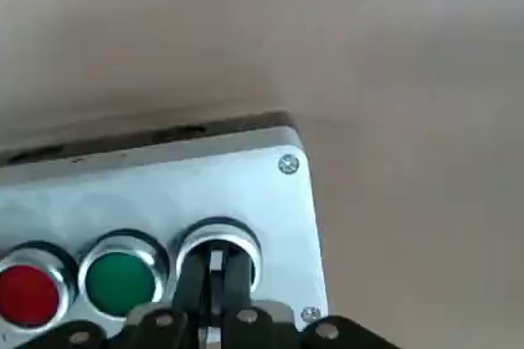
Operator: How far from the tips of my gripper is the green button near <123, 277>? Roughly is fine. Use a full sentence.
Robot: The distance from the fingertips to the green button near <123, 277> is 3 cm.
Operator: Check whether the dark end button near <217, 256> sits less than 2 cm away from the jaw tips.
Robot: yes
